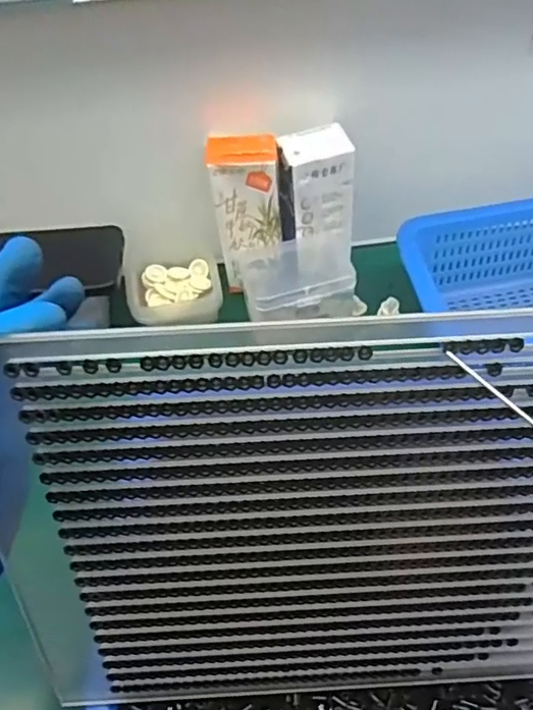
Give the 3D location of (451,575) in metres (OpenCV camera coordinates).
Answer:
(0.098, 0.116, 0.284)

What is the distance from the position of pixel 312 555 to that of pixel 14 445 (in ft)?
0.511

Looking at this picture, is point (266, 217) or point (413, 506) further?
point (266, 217)

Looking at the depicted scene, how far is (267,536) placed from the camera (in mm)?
279

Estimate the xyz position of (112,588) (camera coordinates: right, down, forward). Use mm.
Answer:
(-81, 123, 292)

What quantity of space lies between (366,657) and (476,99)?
1.564ft

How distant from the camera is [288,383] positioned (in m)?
0.252

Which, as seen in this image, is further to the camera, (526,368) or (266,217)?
(266,217)

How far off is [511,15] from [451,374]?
383mm

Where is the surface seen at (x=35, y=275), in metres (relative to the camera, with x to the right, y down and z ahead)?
(-0.095, -0.029, 0.263)

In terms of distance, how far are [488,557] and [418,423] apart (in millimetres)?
90

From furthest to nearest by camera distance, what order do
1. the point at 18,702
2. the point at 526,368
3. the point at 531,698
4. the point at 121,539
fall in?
the point at 18,702, the point at 531,698, the point at 121,539, the point at 526,368

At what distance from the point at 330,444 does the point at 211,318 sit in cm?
32.4

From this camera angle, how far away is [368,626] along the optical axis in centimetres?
29.8

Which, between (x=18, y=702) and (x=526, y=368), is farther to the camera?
(x=18, y=702)

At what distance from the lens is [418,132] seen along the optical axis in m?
0.580

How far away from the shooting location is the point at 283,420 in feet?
0.845

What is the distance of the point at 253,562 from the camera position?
11.24 inches

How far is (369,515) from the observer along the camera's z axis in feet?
0.895

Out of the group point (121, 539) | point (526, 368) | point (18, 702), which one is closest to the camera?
point (526, 368)

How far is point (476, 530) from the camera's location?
27.4cm

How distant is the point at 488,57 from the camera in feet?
1.728

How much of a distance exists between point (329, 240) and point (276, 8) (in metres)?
0.174
